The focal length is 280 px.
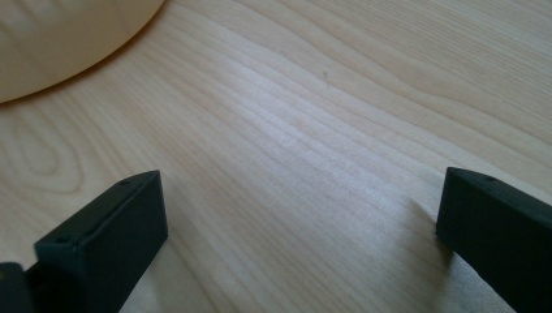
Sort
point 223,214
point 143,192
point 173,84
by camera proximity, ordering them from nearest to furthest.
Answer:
point 143,192
point 223,214
point 173,84

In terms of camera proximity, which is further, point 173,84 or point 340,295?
point 173,84

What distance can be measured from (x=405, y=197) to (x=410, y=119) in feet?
0.12

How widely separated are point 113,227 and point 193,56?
0.10 metres

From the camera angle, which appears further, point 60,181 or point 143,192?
point 60,181

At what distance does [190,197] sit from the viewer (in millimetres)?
102

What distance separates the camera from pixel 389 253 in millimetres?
93

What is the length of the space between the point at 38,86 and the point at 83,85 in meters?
0.02

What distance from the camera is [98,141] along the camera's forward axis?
113 millimetres

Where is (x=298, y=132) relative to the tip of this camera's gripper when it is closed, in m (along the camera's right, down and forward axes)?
(0.001, -0.016, 0.002)

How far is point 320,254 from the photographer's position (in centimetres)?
9.3

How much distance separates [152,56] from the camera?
134mm

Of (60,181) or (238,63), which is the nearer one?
(60,181)

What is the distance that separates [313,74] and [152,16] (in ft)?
0.30

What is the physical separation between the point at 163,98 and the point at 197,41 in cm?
3.7

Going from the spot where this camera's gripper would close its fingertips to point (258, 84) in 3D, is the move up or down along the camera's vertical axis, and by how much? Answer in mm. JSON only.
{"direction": "up", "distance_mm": 39}

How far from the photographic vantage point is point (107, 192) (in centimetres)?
7.0

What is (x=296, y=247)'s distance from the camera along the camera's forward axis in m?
0.09

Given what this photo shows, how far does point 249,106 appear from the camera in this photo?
0.395 feet

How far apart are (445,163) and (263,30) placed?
10.3cm

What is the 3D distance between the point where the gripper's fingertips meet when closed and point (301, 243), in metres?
0.03

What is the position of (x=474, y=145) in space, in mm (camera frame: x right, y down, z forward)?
(79, -4, 111)

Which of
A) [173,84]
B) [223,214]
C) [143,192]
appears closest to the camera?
[143,192]

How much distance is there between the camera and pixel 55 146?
0.11 m

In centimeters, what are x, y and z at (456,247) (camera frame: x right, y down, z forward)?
(4.9, 2.5, 7.6)

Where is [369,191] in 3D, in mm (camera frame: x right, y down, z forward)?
(34, 13, 103)

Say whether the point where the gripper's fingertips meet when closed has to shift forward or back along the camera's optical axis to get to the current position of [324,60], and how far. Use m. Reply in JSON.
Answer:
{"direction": "forward", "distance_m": 0.020}
